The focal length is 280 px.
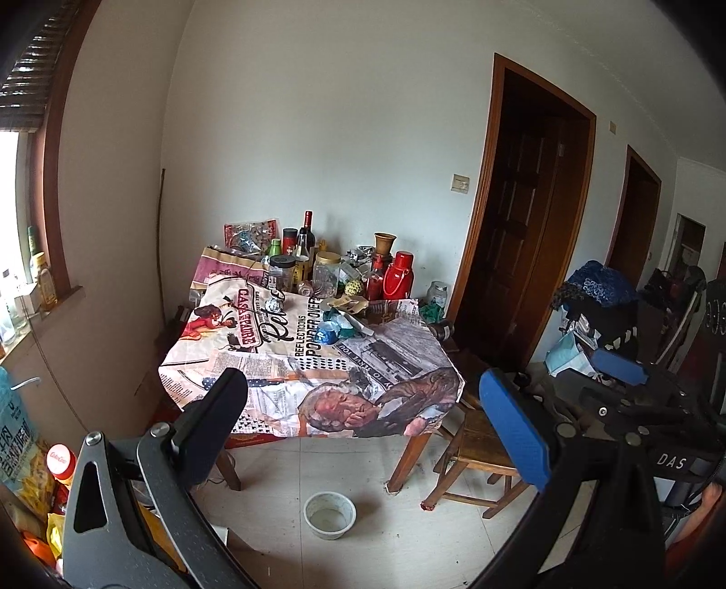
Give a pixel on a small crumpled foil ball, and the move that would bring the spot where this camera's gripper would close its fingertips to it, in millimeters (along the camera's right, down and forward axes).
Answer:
(275,298), offset (-277, -15, 727)

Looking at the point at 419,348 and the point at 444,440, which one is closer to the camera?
the point at 419,348

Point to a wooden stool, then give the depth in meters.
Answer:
[480,453], 0.747 meters

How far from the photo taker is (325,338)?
0.745m

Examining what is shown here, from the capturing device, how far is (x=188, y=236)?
1.104m

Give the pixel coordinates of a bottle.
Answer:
[61,461]

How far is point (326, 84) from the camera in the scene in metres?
0.932

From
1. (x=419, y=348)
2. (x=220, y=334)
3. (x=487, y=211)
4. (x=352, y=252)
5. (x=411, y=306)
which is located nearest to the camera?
(x=220, y=334)

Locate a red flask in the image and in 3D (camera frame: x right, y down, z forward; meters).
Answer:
(397, 274), at (0.120, -0.064, 0.975)

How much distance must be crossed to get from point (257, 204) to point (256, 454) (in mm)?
1127

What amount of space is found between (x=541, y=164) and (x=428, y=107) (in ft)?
3.696

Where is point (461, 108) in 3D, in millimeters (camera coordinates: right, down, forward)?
(455, -852, 1032)

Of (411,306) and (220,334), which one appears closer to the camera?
(220,334)

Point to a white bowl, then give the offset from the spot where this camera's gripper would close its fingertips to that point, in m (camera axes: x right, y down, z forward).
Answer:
[329, 514], offset (-0.132, 0.846, 0.707)

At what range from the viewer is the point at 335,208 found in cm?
118.0

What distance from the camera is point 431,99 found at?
3.303 ft

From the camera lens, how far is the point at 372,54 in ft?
2.914

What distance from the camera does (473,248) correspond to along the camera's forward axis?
4.388 ft

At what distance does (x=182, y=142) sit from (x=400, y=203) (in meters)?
1.057

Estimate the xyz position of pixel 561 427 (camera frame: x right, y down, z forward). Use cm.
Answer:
(6.7, 4.6, 6.8)

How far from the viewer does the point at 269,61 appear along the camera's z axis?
839mm

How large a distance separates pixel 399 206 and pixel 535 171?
1267 mm
